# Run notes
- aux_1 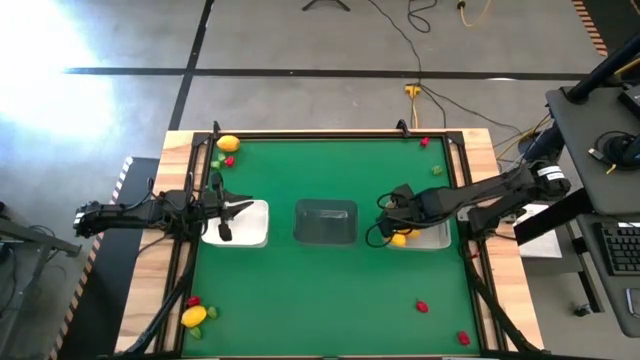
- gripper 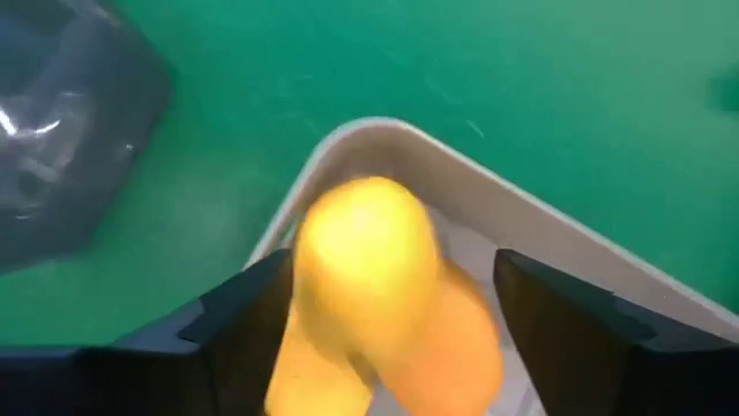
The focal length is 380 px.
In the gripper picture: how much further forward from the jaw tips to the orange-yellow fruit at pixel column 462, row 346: 0.035 meters forward.
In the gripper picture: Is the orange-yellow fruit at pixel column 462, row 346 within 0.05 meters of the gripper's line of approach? No.
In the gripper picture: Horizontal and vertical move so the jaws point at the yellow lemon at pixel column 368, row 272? 0.011 meters left and 0.001 meters down.
